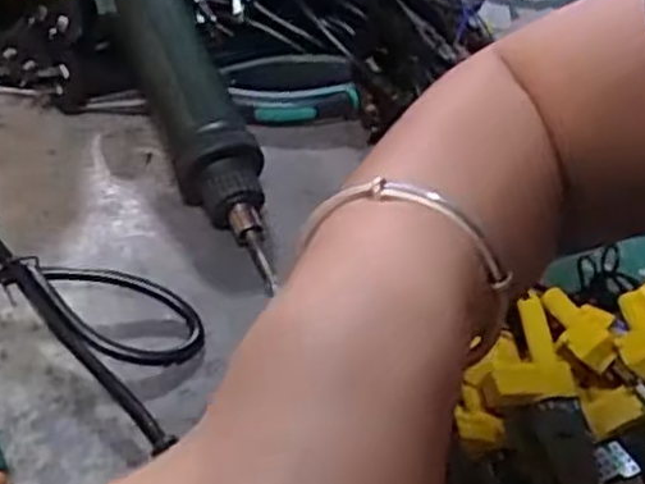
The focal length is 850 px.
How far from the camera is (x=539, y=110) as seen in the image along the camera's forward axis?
0.330 meters

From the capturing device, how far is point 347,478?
166 millimetres

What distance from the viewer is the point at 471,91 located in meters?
0.345

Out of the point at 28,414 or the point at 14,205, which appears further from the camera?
the point at 14,205

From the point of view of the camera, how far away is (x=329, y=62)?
0.520m

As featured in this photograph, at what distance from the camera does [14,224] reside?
0.391 meters

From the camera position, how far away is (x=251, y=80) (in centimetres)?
49.8

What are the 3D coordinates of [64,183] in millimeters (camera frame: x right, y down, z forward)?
(-131, -30, 423)

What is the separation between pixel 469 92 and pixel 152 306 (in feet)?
0.512

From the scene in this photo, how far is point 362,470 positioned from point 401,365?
0.029 metres

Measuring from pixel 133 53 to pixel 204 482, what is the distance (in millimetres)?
347

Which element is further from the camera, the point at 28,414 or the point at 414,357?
the point at 28,414

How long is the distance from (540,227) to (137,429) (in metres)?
0.167

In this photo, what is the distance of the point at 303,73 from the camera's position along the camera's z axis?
51.1cm

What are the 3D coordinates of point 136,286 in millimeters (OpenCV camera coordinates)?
(-79, 19, 358)

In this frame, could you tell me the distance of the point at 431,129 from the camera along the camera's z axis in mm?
334

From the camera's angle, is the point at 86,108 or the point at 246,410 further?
the point at 86,108

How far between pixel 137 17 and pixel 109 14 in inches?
0.61

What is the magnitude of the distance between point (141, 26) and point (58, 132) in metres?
0.076

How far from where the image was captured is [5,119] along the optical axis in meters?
0.469

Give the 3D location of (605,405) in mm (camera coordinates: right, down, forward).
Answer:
(377, 217, 1190)

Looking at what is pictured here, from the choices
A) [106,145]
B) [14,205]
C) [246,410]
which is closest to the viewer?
[246,410]

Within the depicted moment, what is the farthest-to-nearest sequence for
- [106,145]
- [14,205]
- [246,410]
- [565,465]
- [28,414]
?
[565,465] → [106,145] → [14,205] → [28,414] → [246,410]
